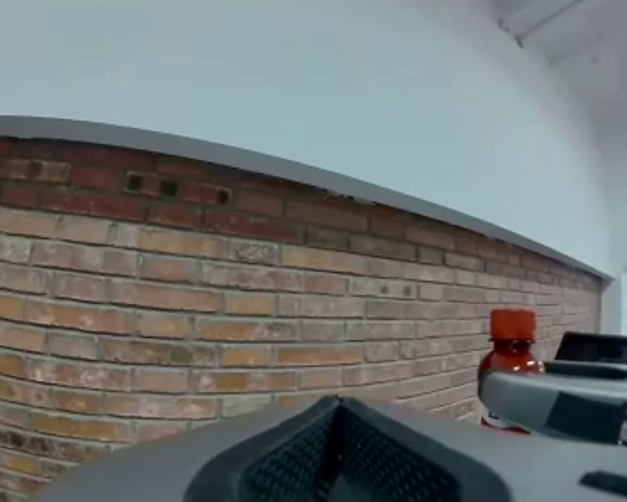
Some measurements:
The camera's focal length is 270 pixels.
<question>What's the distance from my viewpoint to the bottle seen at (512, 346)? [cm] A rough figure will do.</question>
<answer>13</answer>
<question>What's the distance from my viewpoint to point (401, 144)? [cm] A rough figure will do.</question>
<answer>64</answer>
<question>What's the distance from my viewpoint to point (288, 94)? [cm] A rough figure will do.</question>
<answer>54</answer>
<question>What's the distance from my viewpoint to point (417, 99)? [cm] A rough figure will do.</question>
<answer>70</answer>
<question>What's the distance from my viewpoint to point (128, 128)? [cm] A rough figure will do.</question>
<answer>42</answer>
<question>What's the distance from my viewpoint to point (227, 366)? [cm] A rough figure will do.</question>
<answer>55</answer>
